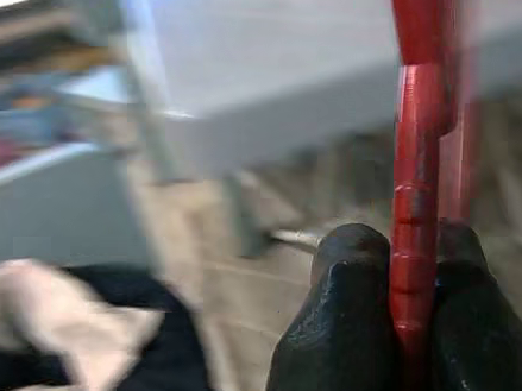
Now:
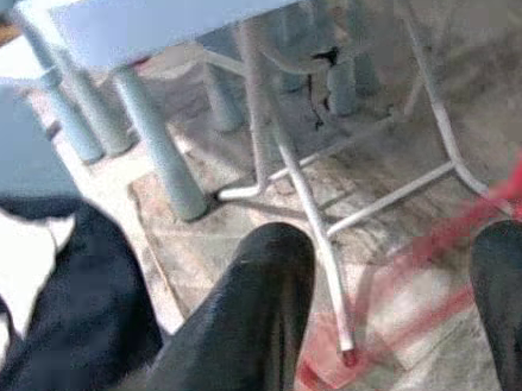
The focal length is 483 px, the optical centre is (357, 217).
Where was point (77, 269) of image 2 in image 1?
[154, 371]
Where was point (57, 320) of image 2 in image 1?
out of view
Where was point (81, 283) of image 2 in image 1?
[156, 389]
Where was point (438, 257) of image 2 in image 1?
hidden
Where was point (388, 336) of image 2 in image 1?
out of view
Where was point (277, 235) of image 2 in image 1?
on the gripper
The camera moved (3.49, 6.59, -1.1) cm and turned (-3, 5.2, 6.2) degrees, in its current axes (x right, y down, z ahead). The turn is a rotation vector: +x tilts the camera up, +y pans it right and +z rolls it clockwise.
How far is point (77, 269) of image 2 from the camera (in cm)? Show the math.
Same point in image 1: (154, 371)
Lens distortion: small
Without the rotation = (154, 371) rotated by (3, -5.2, -6.2) degrees = (122, 373)
Parallax in y = 373 − 269 = 104 px
Pixels from centre = 373 − 217 = 156 px
Depth = (focal length × move down − pixels from centre × move ahead) ÷ parallax = (483 × 6.59 − 156 × (-1.1)) ÷ 104 = (3182.97 − (-171.6)) ÷ 104 = 3354.57 ÷ 104 = 32.3 cm
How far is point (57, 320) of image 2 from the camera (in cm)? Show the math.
Same point in image 1: out of view, so can't triangulate
Depth ≈ 29.6 cm
